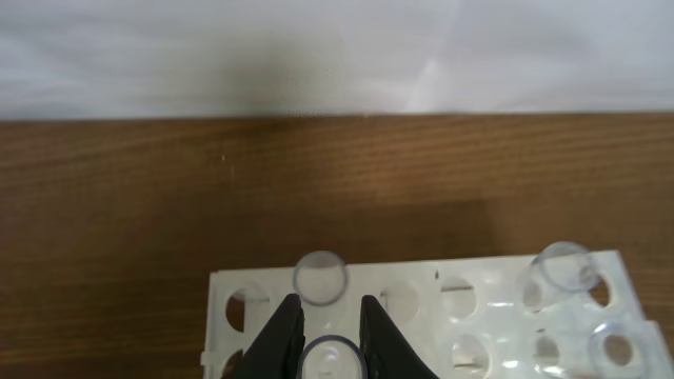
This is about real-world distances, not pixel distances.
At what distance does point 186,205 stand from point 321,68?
0.14 metres

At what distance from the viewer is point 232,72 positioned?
237 mm

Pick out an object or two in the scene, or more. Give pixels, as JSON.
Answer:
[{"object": "clear test tube", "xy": [332, 359]}]

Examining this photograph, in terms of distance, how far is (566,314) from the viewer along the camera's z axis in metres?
0.14

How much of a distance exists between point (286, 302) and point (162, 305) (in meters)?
0.17

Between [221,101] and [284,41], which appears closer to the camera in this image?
[284,41]

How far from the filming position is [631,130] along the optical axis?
300 millimetres

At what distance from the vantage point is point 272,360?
0.07 metres

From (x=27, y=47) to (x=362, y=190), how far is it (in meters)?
0.23

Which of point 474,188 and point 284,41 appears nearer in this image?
point 284,41

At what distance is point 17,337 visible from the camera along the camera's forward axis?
0.675 feet

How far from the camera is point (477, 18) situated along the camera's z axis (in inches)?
8.26

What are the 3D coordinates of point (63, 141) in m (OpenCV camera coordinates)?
(-0.205, -0.038, 0.261)

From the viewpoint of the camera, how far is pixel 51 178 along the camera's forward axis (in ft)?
0.81

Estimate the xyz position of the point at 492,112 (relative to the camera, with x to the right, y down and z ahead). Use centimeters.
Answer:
(14.2, -6.9, 29.7)

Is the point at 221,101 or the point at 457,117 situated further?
the point at 457,117

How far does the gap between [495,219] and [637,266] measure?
0.11 meters

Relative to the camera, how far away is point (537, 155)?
28.2cm
